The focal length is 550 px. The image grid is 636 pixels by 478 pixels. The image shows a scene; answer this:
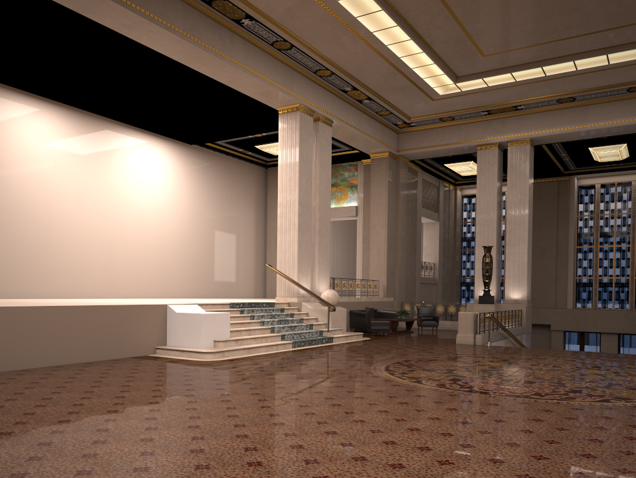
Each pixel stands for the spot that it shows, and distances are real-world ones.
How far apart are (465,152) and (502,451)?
17.3 metres

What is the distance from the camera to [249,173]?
2262 centimetres

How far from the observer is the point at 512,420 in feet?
17.4

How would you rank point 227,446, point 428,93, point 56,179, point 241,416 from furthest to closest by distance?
point 428,93
point 56,179
point 241,416
point 227,446

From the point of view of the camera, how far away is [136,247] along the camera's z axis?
57.6 feet

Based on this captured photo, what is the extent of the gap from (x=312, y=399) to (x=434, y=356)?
5.27 metres

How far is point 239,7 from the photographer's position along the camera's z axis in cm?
1229

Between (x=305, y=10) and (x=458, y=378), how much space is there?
8.62 meters

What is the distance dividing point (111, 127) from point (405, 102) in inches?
359

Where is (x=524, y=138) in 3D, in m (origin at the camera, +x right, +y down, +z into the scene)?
(6.71, -3.24, 18.48)

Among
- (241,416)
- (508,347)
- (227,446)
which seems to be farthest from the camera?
(508,347)

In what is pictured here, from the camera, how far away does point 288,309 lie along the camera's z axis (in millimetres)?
14579

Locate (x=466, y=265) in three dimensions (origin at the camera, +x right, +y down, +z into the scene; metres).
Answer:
(7.17, 1.27, 26.62)

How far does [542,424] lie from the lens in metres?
5.15

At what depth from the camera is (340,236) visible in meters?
28.7

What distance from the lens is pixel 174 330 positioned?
10.7 metres

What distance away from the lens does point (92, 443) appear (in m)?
4.29

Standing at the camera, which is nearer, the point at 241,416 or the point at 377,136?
the point at 241,416

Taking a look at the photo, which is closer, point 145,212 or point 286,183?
point 286,183

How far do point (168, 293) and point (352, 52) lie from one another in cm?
965

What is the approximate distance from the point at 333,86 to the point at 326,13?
408 cm

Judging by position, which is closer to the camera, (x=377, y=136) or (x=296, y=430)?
(x=296, y=430)

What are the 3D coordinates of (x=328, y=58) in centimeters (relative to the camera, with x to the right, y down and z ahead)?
(29, -464, 1494)
